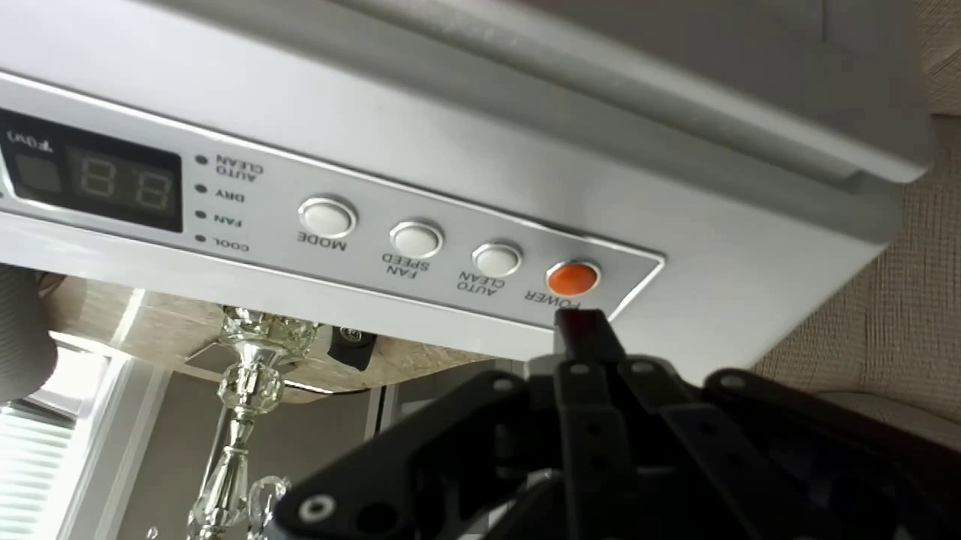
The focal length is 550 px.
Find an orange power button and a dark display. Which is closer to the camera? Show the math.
Orange power button: pixel (573, 278), depth ≈ 17.5 cm
Dark display: pixel (93, 175), depth ≈ 13.9 cm
Comparison: 13.9 < 17.5
Closer: dark display
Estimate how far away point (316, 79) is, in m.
0.122
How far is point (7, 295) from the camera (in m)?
0.681
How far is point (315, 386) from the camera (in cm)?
112.1
